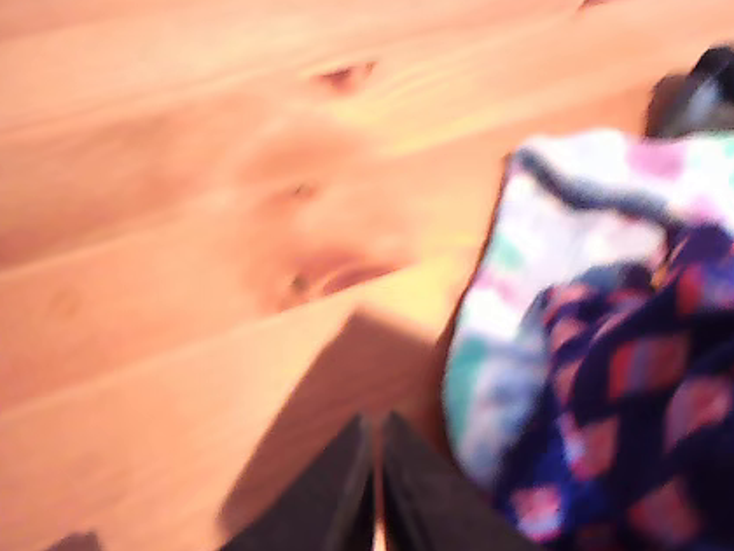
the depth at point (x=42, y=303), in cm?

Its depth is about 27.9 cm.

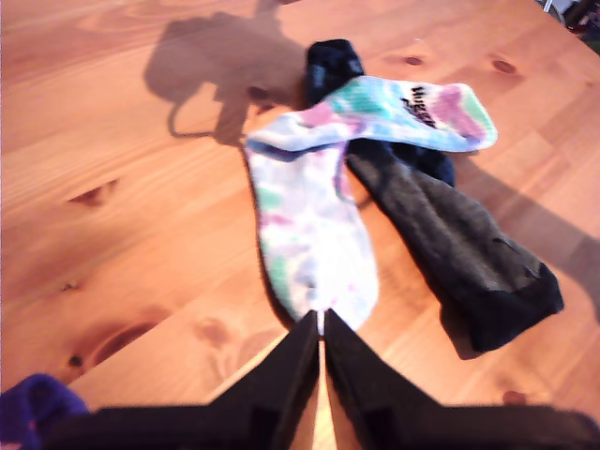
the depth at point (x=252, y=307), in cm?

Its depth is about 25.1 cm.

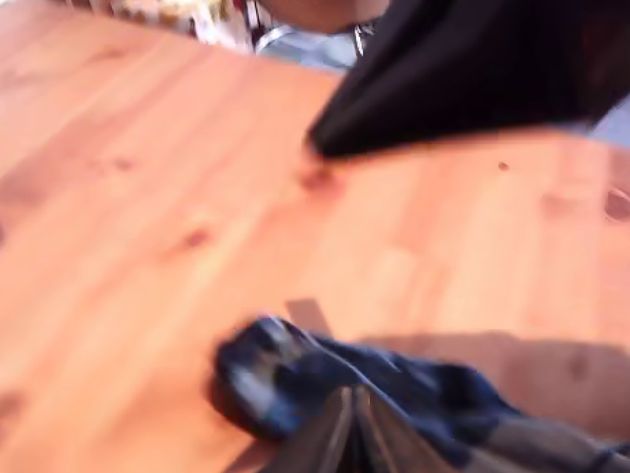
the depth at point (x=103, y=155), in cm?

Its depth is about 49.2 cm.

